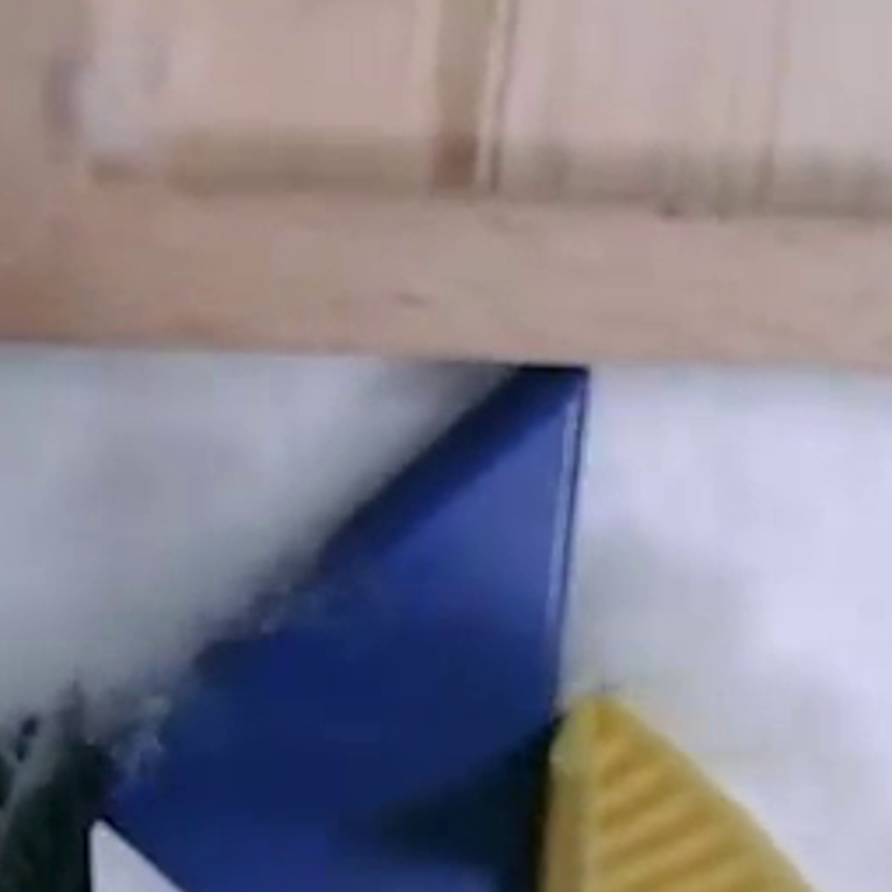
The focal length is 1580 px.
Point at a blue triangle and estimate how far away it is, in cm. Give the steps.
Location: (334, 788)
Opposite edges: (165, 722), (544, 767)
Apparent size = √((544 - 165)² + (767 - 722)²) = 382 px
Real size ≈ 2.9 cm
Distance = focal length · real size / apparent size = 1580 · 2.9 / 382 = 12.0 cm
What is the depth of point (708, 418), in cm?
11.5
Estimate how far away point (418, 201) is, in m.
0.111
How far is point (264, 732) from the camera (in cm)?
11.8
